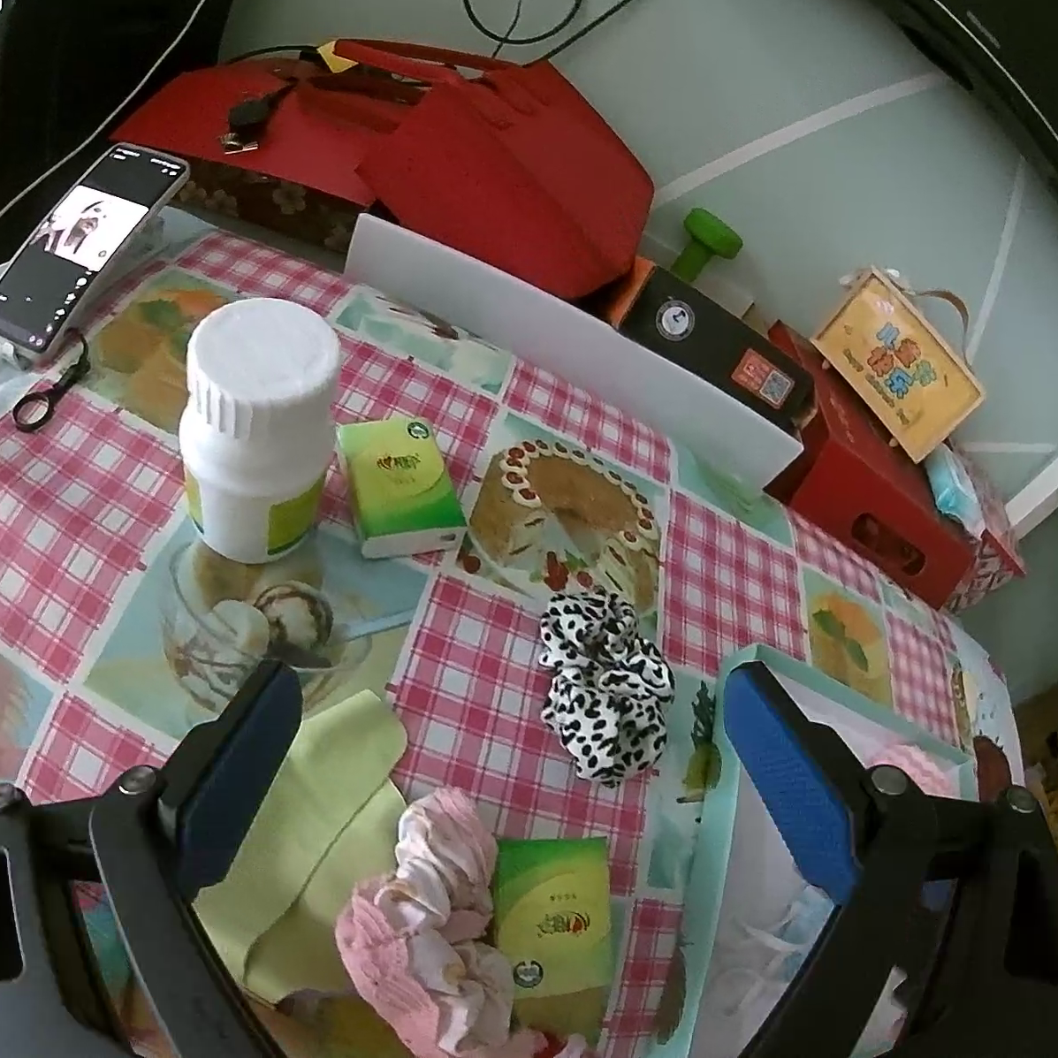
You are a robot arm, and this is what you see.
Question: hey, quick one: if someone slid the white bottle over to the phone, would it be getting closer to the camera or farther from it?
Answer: farther

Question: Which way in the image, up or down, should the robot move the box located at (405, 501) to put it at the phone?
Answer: up

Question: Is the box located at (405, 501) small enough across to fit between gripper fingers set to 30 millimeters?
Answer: no

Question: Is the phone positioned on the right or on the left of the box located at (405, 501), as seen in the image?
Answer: left

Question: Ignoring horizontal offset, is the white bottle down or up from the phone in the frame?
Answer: down

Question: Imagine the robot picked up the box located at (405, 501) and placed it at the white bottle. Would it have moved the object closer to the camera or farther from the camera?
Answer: closer

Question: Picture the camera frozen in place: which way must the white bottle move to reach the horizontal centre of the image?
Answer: right

